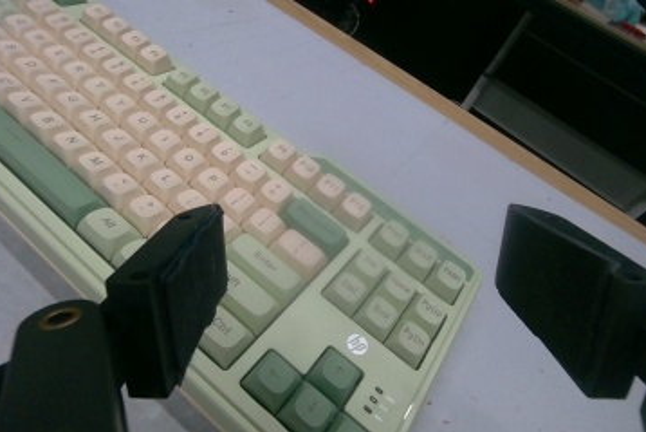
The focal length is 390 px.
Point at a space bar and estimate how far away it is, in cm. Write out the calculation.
Location: (56, 185)
Endpoints: (4, 164), (30, 136)
Span in the image = √((30 − 4)² + (164 − 136)²) = 38 px
Physical span ≈ 1.7 cm
Distance from the camera = focal length × physical span / span in the image = 390 × 1.7 / 38 = 17.4 cm
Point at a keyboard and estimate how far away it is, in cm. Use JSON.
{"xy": [101, 141], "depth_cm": 20.6}
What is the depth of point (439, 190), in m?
0.334
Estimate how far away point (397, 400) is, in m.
0.171
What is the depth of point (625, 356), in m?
0.068
